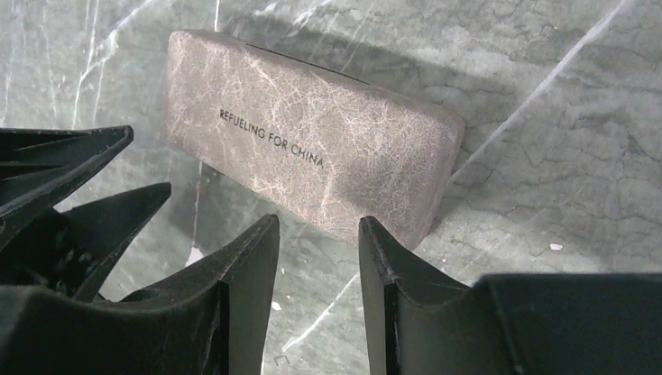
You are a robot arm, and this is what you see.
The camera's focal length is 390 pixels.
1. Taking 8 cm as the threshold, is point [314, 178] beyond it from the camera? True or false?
true
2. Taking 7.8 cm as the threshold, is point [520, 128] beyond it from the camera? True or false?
true
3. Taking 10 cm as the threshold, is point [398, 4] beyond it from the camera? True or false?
true
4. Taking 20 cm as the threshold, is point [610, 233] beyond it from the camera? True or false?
false
